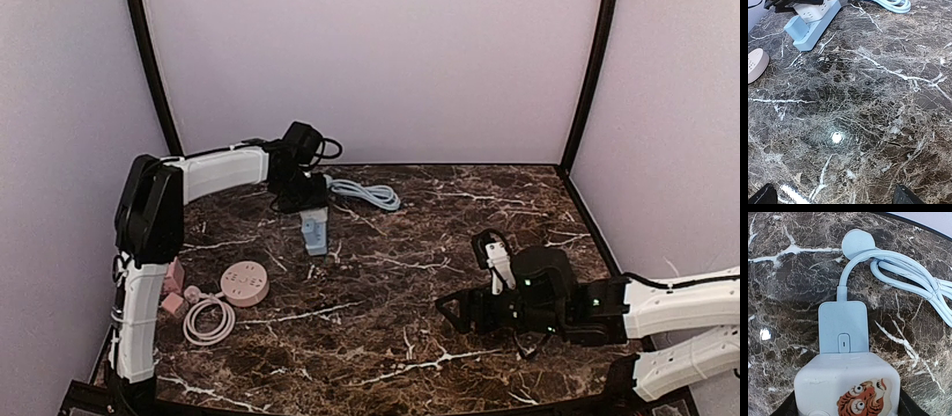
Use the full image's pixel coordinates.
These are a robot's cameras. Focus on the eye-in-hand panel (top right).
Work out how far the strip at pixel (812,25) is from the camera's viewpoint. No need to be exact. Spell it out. Thirty-five centimetres.
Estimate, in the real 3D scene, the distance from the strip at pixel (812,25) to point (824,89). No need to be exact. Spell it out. Seventeen centimetres.
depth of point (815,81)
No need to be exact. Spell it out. Thirty centimetres.
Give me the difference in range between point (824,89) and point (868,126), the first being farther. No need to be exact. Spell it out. Six centimetres.
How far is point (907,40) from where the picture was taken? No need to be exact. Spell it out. Twenty-eight centimetres.
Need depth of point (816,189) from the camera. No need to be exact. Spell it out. Twenty-one centimetres.
